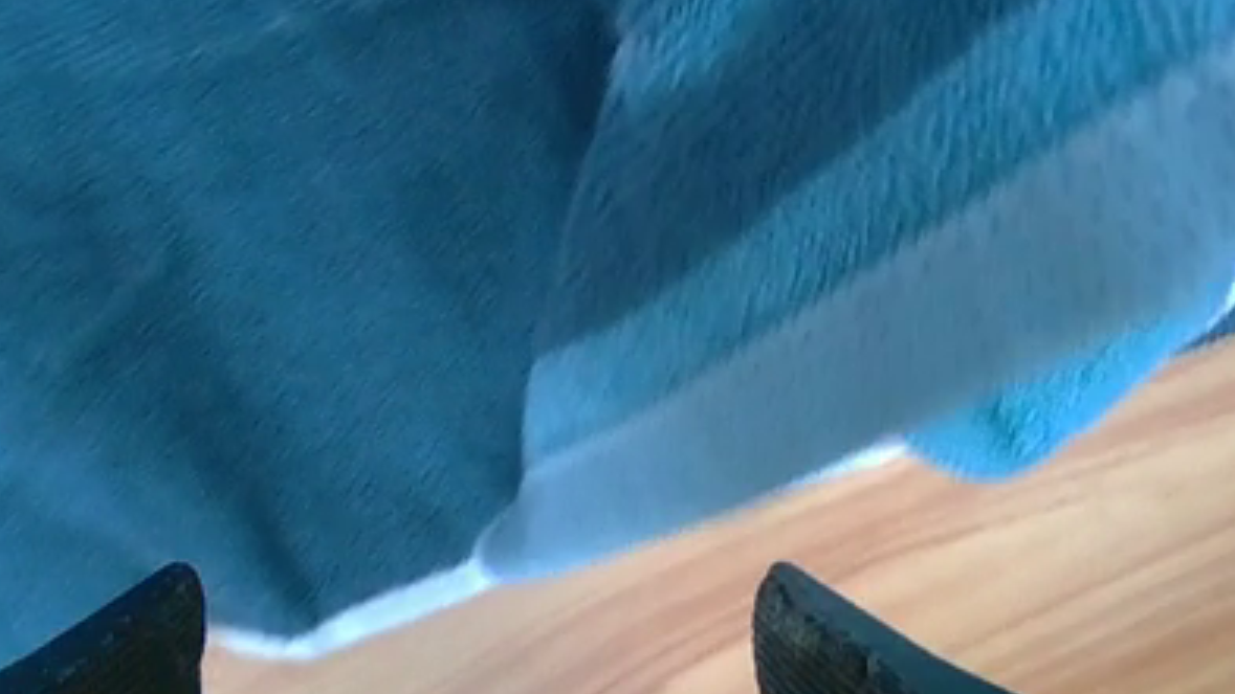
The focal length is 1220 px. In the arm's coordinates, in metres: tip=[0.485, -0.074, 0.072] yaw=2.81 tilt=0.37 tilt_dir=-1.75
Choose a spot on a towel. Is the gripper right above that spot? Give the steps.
Towel: pixel (372, 149)
Where the gripper would land: (498, 425)
Error right in the picture ≈ -0.018 m
Error up in the picture ≈ 0.043 m
Picture right, in the arm's axes = (cos(yaw), sin(yaw)) = (cos(2.81), sin(2.81)) = (-0.946, 0.326)
Picture up, in the arm's axes = (-sin(yaw), cos(yaw)) = (-0.326, -0.946)
Move = error right × picture right + error up × picture up = -0.018 × (-0.946, 0.326) + 0.043 × (-0.326, -0.946) = (0.003, -0.047) m
New position = tip + move = (0.485, -0.074) + (0.003, -0.047) = (0.488, -0.121) m
Distance to move = √(0.003² + (-0.047)²) = 0.047 m
Lined up (within 0.02 m)? 0.047 ≥ 0.02, so no
